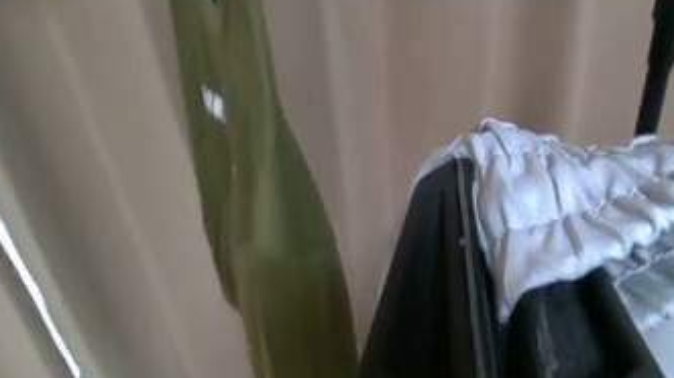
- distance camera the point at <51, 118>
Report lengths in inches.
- It's roughly 25.2 inches from the lens.
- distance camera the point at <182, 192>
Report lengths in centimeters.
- The depth is 73.5 centimeters.
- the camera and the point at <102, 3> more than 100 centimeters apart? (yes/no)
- no
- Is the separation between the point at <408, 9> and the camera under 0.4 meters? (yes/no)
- no
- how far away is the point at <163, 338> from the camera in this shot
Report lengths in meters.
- About 0.839 meters from the camera.
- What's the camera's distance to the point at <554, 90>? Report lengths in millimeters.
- Approximately 851 millimeters.
